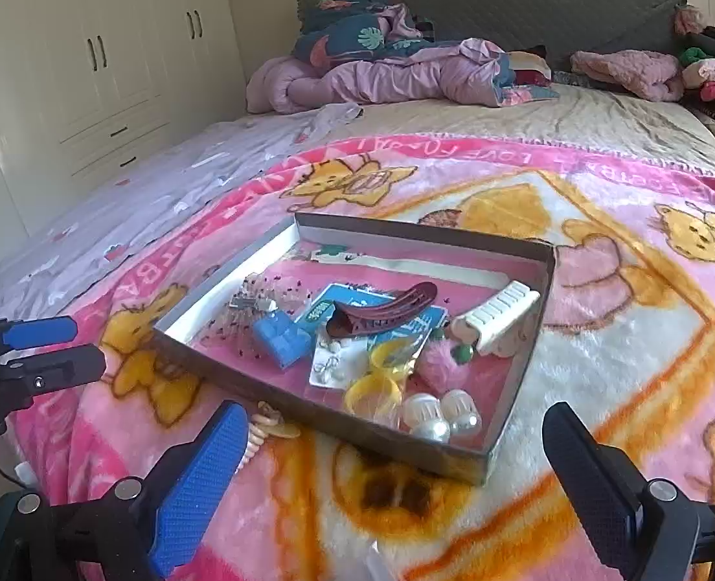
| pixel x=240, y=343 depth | 33.3 cm |
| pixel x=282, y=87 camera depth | 152.2 cm |
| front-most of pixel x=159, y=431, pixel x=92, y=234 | pixel x=159, y=431 |
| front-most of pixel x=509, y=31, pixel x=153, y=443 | pixel x=153, y=443 |
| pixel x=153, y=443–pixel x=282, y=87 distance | 159.4 cm |
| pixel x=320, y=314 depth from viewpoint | 36.2 cm |
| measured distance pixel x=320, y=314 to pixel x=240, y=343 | 7.7 cm |
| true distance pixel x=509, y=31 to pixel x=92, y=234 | 194.0 cm |
